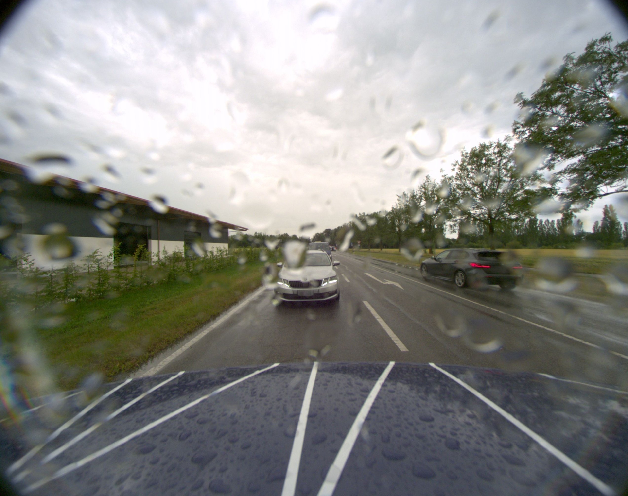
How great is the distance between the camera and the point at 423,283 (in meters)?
9.42

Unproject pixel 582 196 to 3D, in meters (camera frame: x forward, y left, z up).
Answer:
(13.44, -16.39, 3.14)

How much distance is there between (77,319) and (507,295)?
1174 centimetres

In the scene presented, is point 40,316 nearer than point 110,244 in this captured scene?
Yes

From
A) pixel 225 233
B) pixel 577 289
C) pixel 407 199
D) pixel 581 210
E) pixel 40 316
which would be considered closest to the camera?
pixel 40 316

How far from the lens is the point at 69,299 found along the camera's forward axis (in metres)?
6.93

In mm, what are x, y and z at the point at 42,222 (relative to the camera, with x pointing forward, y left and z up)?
(19675, 23347, 2148)

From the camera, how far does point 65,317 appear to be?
6348 mm

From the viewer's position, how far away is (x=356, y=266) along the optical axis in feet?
58.2

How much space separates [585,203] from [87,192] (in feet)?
129

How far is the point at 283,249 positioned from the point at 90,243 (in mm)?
30803

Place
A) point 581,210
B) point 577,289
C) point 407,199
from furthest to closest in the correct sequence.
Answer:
point 407,199, point 581,210, point 577,289

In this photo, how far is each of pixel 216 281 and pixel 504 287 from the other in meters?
13.1

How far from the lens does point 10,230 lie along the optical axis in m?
34.0

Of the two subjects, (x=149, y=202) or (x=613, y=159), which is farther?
(x=149, y=202)

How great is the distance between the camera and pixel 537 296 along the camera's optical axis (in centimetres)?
573

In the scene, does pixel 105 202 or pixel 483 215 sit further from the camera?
pixel 105 202

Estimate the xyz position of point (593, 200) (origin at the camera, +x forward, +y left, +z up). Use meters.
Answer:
(13.33, -16.89, 2.85)

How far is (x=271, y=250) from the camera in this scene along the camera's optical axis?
1444 inches

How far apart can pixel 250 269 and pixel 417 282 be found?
14220 millimetres

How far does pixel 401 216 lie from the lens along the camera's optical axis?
45452 millimetres

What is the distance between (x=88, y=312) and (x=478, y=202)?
30.4m

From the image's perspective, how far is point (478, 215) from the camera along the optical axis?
81.3 ft
